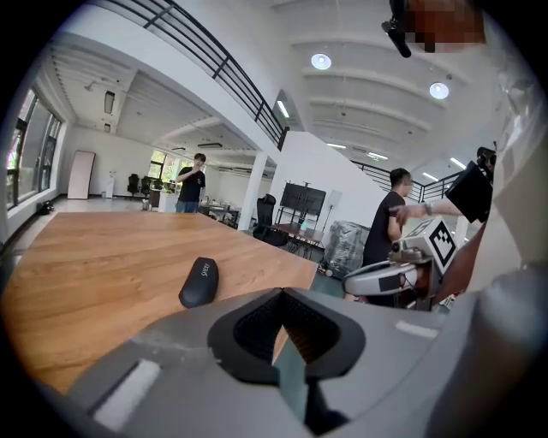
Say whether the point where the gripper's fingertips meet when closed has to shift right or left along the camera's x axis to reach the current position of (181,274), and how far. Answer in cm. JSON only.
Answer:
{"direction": "left", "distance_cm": 25.5}

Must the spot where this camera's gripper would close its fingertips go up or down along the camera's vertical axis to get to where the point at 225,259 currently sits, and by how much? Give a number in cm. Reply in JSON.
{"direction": "down", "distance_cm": 7.7}

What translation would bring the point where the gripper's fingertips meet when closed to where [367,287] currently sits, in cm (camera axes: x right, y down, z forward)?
(10.3, 2.7, 2.3)

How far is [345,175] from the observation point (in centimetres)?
308.7

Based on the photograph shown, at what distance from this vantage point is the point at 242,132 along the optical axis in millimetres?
2215

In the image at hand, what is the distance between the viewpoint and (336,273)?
2.006m

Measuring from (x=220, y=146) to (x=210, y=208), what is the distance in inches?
76.79

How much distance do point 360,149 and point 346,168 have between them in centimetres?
253.9

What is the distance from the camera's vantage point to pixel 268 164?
390.1 cm

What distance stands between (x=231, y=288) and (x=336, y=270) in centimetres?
212.9

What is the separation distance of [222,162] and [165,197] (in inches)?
109.63

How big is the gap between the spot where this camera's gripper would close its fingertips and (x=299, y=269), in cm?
41.8

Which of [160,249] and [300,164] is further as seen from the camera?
[300,164]

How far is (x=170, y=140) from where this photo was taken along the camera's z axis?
10.224 feet

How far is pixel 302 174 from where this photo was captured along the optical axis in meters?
3.378

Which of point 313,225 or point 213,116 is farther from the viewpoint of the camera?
point 313,225

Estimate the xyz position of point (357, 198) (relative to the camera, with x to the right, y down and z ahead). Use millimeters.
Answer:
(2039, -623, 3025)

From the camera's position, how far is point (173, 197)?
8.821 ft

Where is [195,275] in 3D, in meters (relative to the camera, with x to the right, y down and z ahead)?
(-0.171, 0.111, 0.231)

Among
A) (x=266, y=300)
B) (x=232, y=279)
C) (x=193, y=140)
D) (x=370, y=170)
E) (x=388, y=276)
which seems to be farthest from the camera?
(x=370, y=170)

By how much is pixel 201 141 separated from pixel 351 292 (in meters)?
4.593

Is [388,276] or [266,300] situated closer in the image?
[266,300]

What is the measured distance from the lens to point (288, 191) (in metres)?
3.429

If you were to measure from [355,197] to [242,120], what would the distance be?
10.250ft

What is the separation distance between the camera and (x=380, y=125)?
3451mm

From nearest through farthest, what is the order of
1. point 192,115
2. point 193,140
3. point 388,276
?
point 388,276 → point 192,115 → point 193,140

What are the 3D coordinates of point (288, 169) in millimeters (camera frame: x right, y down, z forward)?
(277, -1477, 3502)
